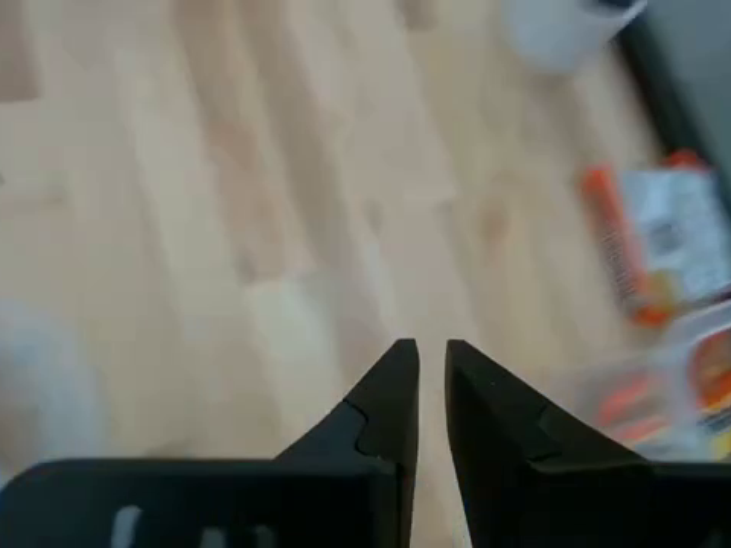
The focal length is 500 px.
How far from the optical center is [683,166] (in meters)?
0.386

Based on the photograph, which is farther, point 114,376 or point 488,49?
point 488,49

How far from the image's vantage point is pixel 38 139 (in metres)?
0.277

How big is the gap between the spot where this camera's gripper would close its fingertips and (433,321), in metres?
0.195

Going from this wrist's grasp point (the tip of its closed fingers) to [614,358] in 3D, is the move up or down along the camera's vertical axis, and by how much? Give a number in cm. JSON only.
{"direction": "down", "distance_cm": 3.7}

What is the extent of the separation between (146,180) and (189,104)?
5.6 cm

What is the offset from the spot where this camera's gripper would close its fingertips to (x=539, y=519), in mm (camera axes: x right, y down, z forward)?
(6, 10, -50)

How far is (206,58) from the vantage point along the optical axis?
315mm

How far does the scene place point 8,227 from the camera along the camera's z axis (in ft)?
0.856

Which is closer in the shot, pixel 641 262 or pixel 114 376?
pixel 114 376

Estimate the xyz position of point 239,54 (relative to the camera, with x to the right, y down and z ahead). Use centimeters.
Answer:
(-8.0, -14.1, 32.1)

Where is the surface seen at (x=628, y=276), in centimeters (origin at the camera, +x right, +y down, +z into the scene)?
(18.7, 0.2, 34.4)

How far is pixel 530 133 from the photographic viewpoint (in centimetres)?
35.9

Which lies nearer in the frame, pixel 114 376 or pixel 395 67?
pixel 114 376

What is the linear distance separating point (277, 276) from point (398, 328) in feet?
0.251

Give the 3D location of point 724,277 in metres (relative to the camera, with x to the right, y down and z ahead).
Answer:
(0.274, 0.003, 0.364)

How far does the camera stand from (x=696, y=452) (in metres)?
0.247

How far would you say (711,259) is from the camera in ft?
1.204

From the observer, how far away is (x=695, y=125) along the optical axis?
40.2 cm

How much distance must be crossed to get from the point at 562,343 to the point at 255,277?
0.199m

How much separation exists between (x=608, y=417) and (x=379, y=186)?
0.681ft

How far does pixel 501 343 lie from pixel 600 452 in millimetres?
256

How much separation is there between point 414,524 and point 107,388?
17.5cm

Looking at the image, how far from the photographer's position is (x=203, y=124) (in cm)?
30.2

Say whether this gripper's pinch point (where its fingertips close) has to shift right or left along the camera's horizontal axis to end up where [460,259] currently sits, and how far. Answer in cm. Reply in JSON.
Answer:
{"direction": "right", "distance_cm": 4.6}
